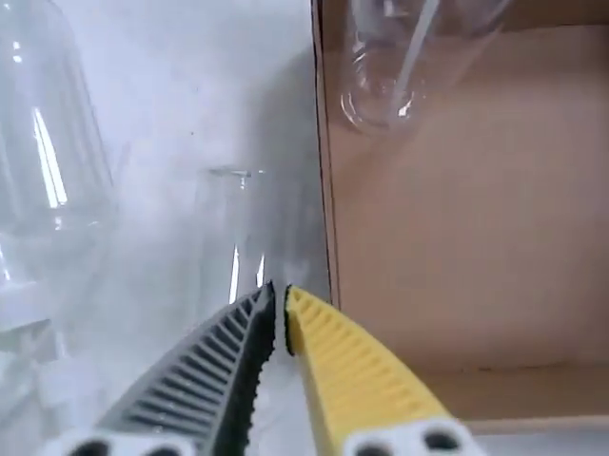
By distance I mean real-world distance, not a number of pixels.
The point at (181,422) and the point at (259,133) sit about 13.8 cm from each other.
The point at (259,133) is at a depth of 19.4 cm.
From the point at (265,161) to the point at (560,233) it is 13.2 cm.
In terms of distance to the camera, between the point at (265,161) and the point at (181,422) the larger belongs to the point at (265,161).
In camera coordinates, the point at (560,233) has a depth of 18.5 cm.
The camera sees the point at (522,272) at a depth of 18.5 cm.
